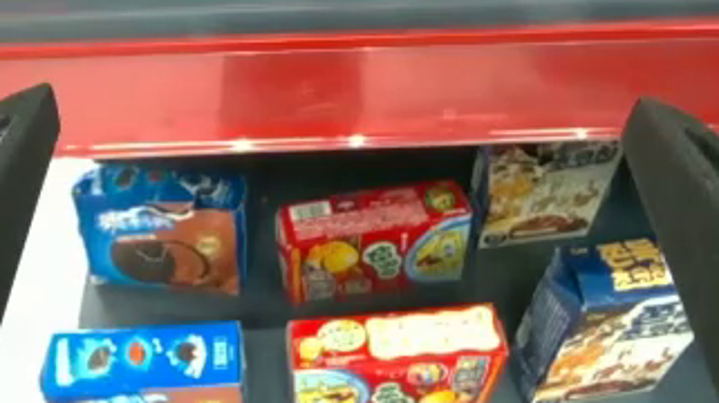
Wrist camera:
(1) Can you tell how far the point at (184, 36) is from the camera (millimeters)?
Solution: From the viewpoint of this photo, the point at (184, 36) is 226mm away.
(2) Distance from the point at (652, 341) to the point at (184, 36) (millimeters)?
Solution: The distance of the point at (184, 36) from the point at (652, 341) is about 398mm.
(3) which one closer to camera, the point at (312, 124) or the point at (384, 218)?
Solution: Of the point at (384, 218) and the point at (312, 124), the one nearer the lens is the point at (312, 124).
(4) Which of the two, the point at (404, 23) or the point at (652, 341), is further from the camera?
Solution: Of the point at (404, 23) and the point at (652, 341), the camera is farther from the point at (652, 341).
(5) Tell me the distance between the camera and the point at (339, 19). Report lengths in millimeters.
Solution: The estimated depth of the point at (339, 19) from the camera is 227mm.
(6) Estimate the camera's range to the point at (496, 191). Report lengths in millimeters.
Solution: From where the picture was taken, the point at (496, 191) is about 587mm away.
